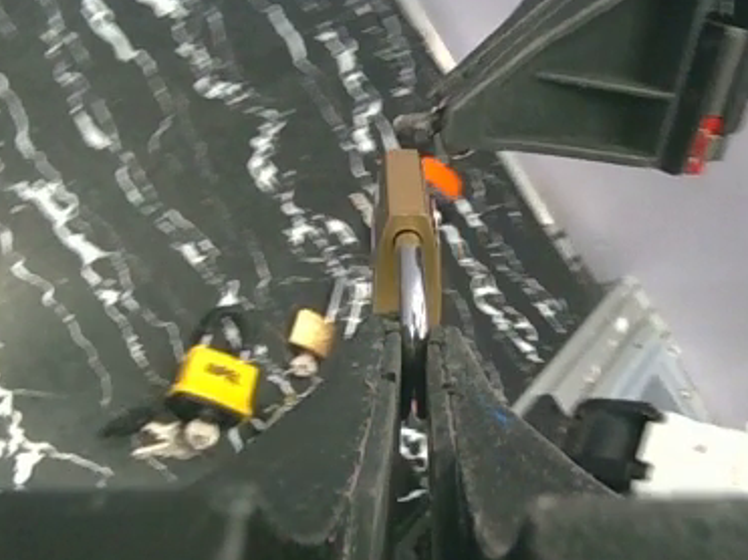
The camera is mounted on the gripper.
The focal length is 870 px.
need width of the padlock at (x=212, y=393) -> 46mm
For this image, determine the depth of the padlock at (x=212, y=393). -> 525mm
